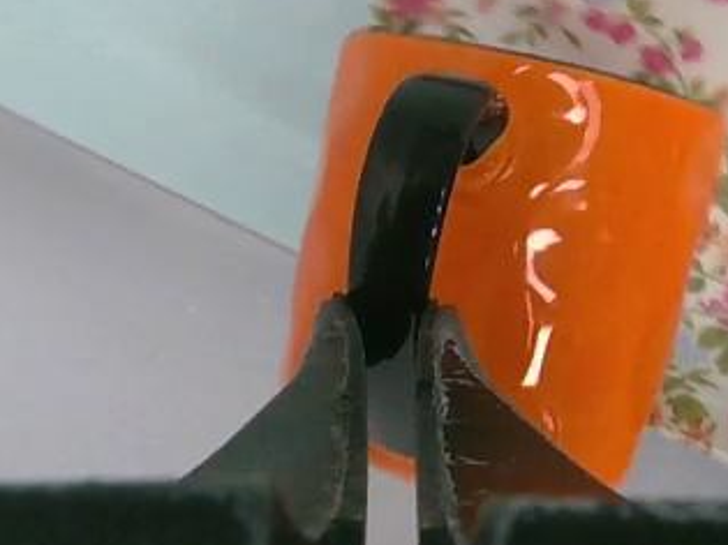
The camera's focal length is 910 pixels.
**Question:** Which lies at the greater depth: the spot at pixel (x=671, y=51) or the spot at pixel (x=132, y=24)?
**Answer:** the spot at pixel (x=132, y=24)

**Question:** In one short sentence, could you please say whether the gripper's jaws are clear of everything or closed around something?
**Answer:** The jaws are closed around a black handle.

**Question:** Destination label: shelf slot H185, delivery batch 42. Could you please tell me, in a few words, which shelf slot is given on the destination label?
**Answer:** Shelf slot H185

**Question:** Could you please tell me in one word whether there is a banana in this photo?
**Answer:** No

**Question:** Say the depth of the orange mug at (x=590, y=234).
**Answer:** 0.154 m

**Question:** In three-dimensional space, how far apart are the spot at pixel (x=671, y=51) and the orange mug at (x=590, y=234)?
**Answer:** 0.095 m

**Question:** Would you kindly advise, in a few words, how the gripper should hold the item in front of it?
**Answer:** Grip the handle firmly but gently.

